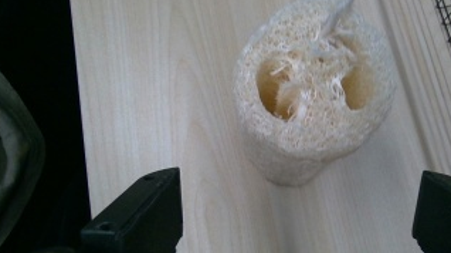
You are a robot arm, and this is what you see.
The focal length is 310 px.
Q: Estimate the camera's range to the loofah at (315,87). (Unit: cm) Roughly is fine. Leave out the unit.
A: 11
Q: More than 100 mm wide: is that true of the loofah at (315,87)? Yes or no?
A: no
